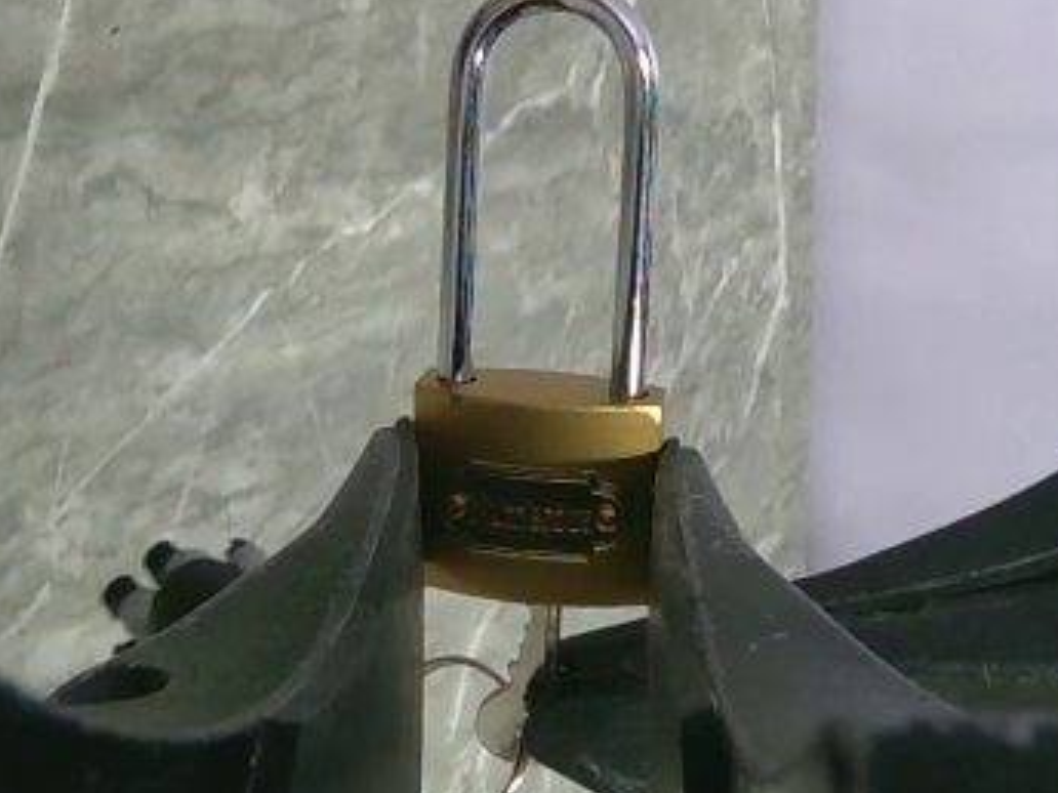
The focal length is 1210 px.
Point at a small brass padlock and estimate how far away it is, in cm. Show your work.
Location: (539, 459)
Edges: (441, 291), (647, 291)
Size in the image = 647 - 441 = 206 px
True size: about 2.4 cm
Depth = focal length * true size / size in the image = 1210 * 2.4 / 206 = 14.1 cm
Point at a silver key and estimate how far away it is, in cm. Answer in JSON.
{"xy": [505, 711], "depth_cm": 15.9}
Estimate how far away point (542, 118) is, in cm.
46.5
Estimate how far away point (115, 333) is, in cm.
33.8
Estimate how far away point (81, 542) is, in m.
0.337
